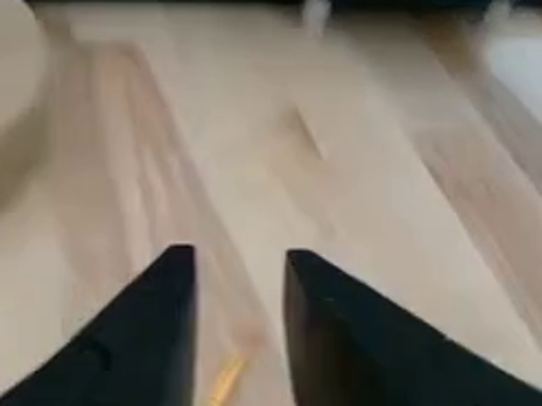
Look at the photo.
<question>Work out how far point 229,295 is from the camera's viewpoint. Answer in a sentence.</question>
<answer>The estimated depth of point 229,295 from the camera is 0.235 meters.</answer>
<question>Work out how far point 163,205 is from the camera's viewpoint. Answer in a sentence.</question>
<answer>The estimated depth of point 163,205 from the camera is 0.256 meters.</answer>
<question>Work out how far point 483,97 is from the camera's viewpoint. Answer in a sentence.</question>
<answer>The estimated depth of point 483,97 from the camera is 0.350 meters.</answer>
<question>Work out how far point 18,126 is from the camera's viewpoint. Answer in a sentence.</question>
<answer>The estimated depth of point 18,126 from the camera is 0.226 meters.</answer>
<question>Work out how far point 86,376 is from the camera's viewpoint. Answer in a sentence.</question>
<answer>The estimated depth of point 86,376 from the camera is 0.065 meters.</answer>
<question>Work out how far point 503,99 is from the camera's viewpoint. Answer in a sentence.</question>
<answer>The estimated depth of point 503,99 from the camera is 0.353 meters.</answer>
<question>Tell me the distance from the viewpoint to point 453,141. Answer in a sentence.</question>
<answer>The image puts point 453,141 at a depth of 0.321 meters.</answer>
